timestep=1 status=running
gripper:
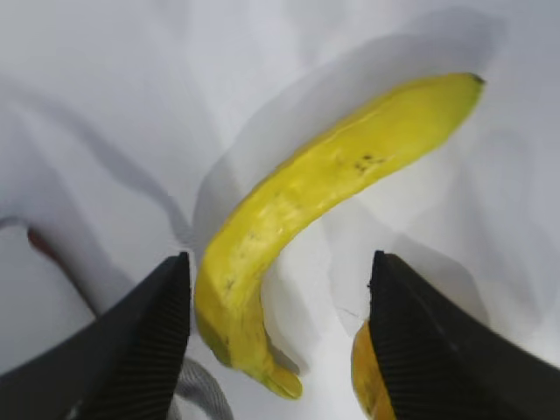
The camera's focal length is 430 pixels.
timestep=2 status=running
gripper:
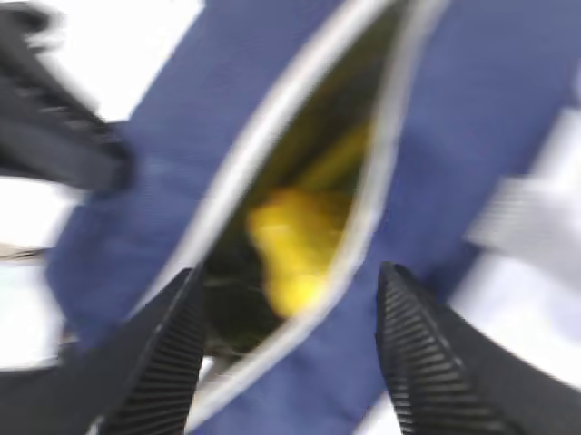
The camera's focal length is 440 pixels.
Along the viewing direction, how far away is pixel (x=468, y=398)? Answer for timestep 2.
About 6.5 centimetres.
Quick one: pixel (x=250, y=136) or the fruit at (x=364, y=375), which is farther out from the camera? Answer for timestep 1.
Pixel (x=250, y=136).
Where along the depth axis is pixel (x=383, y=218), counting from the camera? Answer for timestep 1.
About 22.2 centimetres.
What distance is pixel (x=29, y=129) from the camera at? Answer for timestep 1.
About 28.8 centimetres.
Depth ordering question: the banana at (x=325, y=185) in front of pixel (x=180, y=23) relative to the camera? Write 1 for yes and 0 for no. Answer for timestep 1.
1
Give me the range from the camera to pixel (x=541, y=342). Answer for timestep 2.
About 22.9 centimetres.
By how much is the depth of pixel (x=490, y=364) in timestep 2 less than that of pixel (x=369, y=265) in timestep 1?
15.8 centimetres.
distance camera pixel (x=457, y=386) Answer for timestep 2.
About 7.0 centimetres.
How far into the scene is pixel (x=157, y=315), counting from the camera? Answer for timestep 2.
About 9.0 centimetres.
